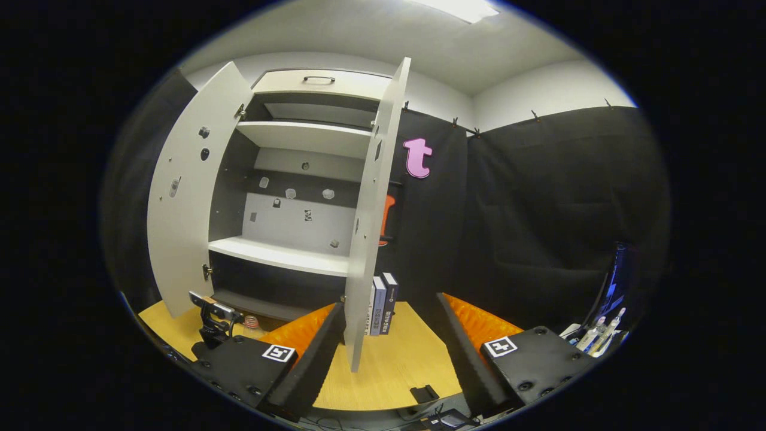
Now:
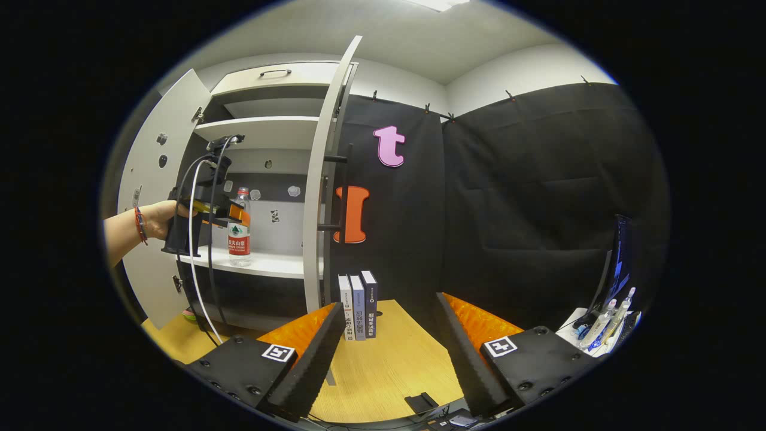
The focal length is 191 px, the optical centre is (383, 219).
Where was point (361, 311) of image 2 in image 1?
[380, 309]
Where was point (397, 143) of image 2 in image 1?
[425, 156]
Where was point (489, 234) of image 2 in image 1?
[501, 249]
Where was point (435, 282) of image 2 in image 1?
[446, 288]
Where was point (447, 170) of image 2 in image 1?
[469, 184]
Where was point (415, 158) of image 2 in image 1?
[440, 171]
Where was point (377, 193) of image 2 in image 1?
[402, 202]
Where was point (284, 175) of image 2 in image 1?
[320, 178]
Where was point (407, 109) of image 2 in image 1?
[436, 122]
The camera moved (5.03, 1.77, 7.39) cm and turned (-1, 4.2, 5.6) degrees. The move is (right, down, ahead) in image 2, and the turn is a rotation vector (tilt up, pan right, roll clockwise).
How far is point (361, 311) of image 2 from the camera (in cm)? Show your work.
In image 1: (380, 309)
Lens distortion: too large to triangulate
Estimated depth ≈ 56.1 cm
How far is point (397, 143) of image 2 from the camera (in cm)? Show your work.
In image 1: (425, 156)
Lens distortion: too large to triangulate
Estimated depth ≈ 106.1 cm
